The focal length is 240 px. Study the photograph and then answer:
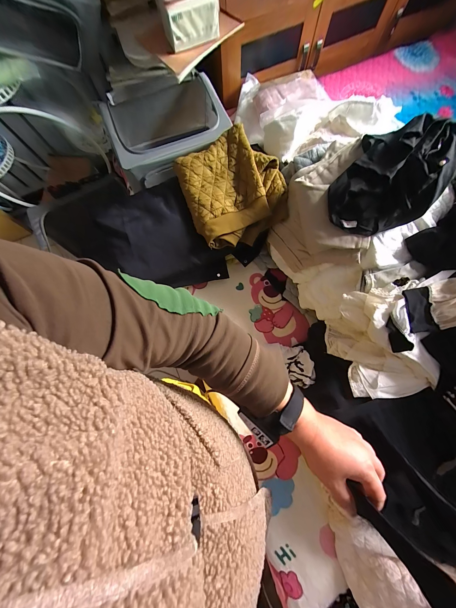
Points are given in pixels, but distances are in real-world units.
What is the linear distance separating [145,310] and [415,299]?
0.649m

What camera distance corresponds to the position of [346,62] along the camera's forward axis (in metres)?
1.230

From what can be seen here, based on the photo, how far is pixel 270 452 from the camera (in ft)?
2.476

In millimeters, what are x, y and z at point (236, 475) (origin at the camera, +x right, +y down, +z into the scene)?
(9, 192, 266)

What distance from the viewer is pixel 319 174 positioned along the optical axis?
25.54 inches

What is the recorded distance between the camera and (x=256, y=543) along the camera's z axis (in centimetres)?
23.8

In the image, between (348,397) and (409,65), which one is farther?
(409,65)

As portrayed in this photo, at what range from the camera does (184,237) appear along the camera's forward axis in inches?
30.08

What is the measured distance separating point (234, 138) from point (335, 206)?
1.309 ft

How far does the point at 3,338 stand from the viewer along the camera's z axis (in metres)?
0.119

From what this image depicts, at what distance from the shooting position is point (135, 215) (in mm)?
766

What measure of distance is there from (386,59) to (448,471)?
171.9 cm

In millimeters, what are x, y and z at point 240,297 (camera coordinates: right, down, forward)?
(46, -25, 880)

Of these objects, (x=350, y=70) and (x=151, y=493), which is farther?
(x=350, y=70)

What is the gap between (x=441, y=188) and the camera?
1.742 feet

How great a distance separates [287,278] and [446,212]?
462mm

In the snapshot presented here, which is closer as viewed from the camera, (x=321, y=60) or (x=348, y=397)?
(x=348, y=397)

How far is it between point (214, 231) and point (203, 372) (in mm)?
500

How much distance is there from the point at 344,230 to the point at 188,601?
2.183ft

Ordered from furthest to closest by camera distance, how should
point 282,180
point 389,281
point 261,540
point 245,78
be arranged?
point 245,78, point 282,180, point 389,281, point 261,540

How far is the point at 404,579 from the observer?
0.586m

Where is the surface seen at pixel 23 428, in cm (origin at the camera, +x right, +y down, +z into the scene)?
(-10.2, 6.2, 11.9)

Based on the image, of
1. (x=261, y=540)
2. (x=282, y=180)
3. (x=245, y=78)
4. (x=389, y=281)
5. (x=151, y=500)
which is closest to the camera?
(x=151, y=500)
